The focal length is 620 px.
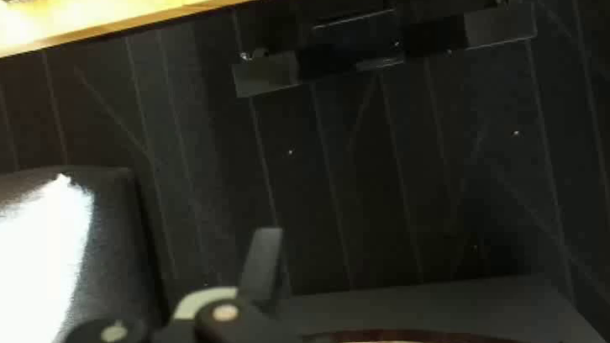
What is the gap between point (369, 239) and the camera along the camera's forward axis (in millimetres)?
1377

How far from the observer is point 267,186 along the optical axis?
4.644 feet

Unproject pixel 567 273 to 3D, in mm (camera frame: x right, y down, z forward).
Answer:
(565, 220, 1297)

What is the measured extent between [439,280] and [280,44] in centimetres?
63.5

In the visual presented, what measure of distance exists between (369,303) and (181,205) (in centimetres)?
54.9

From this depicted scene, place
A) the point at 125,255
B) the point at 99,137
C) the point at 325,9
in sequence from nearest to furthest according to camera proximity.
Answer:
the point at 125,255 < the point at 325,9 < the point at 99,137

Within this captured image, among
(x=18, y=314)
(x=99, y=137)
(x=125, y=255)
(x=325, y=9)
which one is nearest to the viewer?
(x=18, y=314)

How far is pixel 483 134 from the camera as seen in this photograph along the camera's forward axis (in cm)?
131.7

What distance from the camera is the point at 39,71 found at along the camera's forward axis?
59.25 inches

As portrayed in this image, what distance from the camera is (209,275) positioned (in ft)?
4.775

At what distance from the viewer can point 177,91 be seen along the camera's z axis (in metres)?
1.442

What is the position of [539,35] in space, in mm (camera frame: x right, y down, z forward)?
(493, -286, 1284)

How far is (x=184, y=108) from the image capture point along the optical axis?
144.2cm

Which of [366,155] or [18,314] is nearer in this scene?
[18,314]

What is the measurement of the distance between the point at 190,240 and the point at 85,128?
36.7cm

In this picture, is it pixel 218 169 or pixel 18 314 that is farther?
pixel 218 169

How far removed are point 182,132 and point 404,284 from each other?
61.7 cm

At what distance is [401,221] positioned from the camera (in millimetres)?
1360

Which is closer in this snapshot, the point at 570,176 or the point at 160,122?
the point at 570,176

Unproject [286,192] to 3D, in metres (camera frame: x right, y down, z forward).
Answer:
(-0.040, 0.049, 1.408)

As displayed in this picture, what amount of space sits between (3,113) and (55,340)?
670 millimetres

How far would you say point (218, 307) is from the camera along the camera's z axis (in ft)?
0.378

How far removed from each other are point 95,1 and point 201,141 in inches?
32.31
